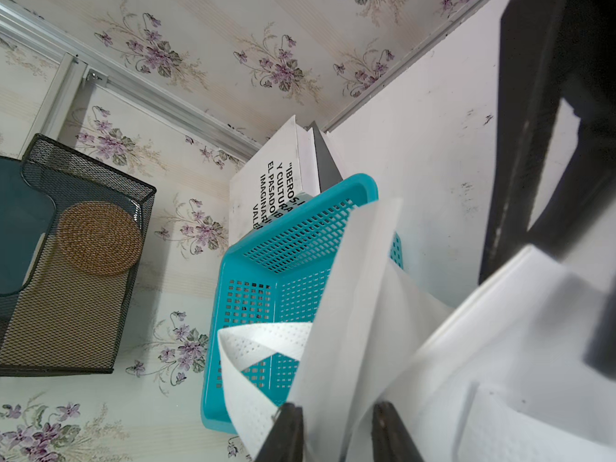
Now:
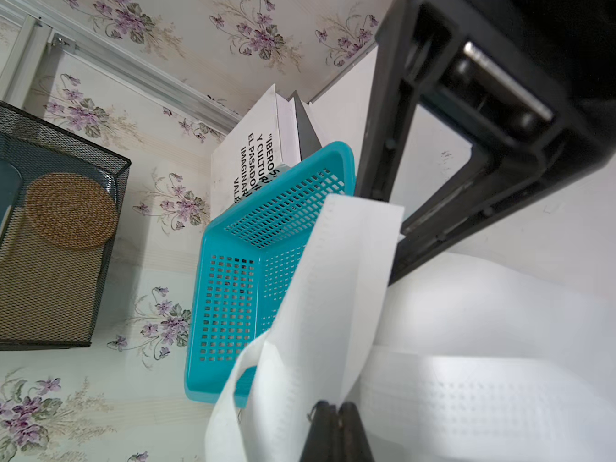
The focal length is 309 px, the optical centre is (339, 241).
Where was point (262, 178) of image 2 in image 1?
[282, 206]
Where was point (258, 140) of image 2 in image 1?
[278, 168]
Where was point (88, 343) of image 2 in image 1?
[110, 370]
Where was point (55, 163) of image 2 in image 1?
[86, 192]
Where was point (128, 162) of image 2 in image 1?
[153, 189]
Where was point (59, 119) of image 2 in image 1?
[89, 148]
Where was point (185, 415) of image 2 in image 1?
[200, 443]
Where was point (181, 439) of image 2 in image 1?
out of view
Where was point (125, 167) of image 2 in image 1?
[150, 195]
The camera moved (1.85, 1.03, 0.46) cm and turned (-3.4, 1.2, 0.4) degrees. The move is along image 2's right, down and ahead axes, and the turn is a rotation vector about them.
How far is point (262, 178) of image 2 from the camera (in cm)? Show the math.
Match in image 1: (282, 206)
Lens distortion: small
Without the rotation = (282, 206) rotated by (3.4, -1.2, -0.4) degrees = (274, 188)
Parallax in x = 274 − 262 = 12 px
Pixels from centre = 274 − 339 = -65 px
Depth = (focal length × move right − pixels from centre × move ahead) / parallax = (309 × 1.85 − (-65) × 0.46) / 12 = (571.65 − (-29.9)) / 12 = 601.55 / 12 = 50.1 cm
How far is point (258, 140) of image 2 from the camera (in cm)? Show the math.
Match in image 1: (278, 168)
Lens distortion: small, but non-square pixels can throw off triangulation
Depth by eye ≈ 52.8 cm
